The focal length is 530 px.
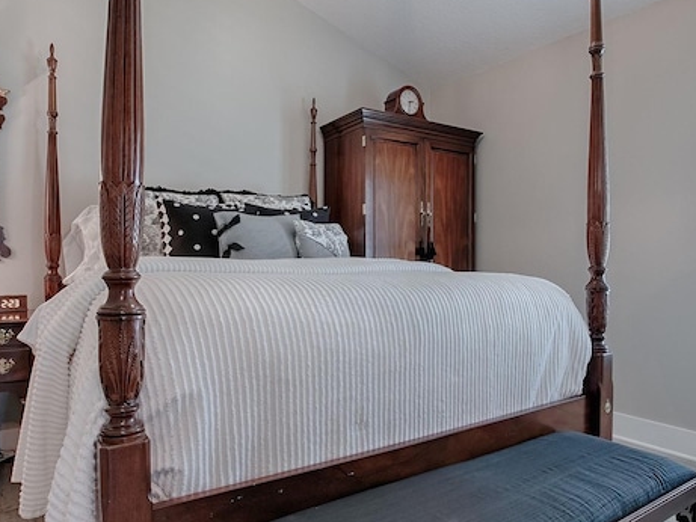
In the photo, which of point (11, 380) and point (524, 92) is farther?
point (524, 92)

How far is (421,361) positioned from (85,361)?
79 cm

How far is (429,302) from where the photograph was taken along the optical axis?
1417 mm

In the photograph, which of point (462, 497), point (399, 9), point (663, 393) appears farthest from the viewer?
point (399, 9)

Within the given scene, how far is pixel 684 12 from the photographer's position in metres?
2.72

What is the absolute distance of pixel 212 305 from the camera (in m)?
1.12

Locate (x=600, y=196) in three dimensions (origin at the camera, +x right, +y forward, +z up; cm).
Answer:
(87, 179, 22)

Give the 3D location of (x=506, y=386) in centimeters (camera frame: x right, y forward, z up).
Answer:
(48, 157, -38)

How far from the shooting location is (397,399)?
4.40ft

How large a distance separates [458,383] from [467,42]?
2.87 m

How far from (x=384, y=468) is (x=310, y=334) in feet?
1.33

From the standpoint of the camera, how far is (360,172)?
337cm

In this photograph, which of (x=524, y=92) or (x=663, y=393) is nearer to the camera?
(x=663, y=393)

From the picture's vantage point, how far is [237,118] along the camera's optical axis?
3414 mm

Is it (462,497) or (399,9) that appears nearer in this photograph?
(462,497)

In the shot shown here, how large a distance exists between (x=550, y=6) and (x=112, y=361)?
3164 millimetres

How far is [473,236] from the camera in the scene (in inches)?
152

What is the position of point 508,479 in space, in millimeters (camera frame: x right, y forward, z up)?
(382, 1233, -520)

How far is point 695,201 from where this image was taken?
266 cm

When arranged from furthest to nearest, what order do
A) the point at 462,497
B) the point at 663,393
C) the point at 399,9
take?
the point at 399,9, the point at 663,393, the point at 462,497

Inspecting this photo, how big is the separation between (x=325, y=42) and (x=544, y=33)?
1.48 meters

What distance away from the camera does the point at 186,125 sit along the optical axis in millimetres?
3228

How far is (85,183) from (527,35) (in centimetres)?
283
